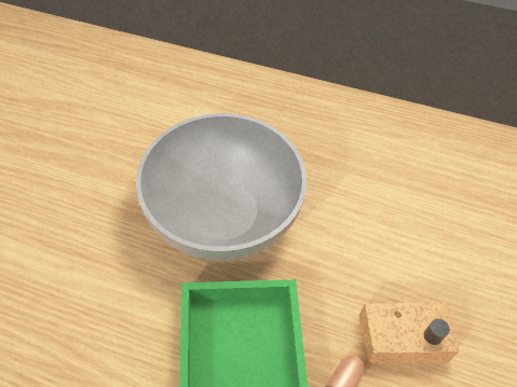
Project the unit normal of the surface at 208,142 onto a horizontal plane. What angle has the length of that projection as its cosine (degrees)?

Approximately 32°.

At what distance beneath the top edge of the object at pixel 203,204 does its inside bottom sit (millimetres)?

Approximately 52 millimetres.

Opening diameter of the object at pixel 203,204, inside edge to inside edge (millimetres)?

Approximately 134 millimetres.

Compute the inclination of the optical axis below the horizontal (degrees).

Approximately 55°.

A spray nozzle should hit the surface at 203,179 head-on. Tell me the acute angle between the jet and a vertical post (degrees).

Approximately 30°.

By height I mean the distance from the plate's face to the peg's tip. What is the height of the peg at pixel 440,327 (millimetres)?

Approximately 17 millimetres.

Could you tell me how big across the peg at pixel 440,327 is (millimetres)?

Approximately 14 millimetres.

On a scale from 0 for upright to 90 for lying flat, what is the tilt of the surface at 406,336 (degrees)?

Approximately 90°.

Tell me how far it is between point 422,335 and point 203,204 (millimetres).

Approximately 214 millimetres.

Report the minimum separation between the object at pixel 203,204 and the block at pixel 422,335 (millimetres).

Approximately 81 millimetres.

